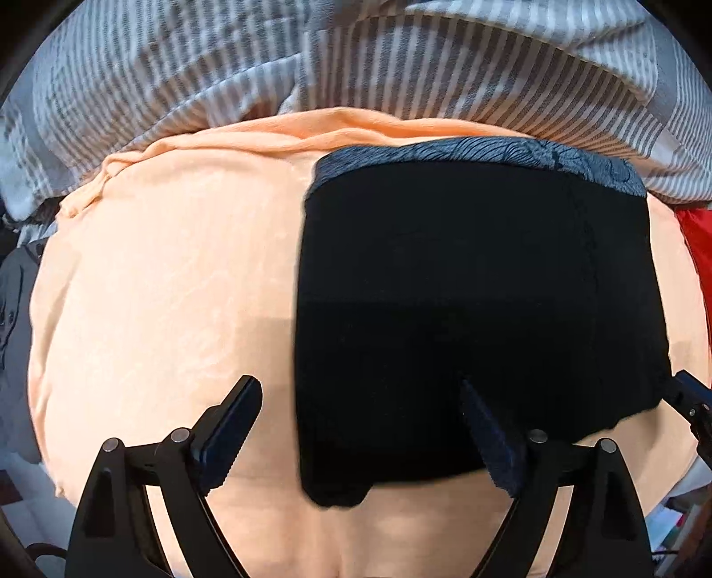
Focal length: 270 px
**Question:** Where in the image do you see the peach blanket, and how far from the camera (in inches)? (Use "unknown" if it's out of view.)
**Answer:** (169, 285), 7.3 inches

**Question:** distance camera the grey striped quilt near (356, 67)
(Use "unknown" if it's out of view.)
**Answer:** about 6.4 inches

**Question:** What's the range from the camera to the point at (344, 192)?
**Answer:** about 5.4 inches

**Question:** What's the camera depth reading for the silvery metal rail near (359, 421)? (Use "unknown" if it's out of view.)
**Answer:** unknown

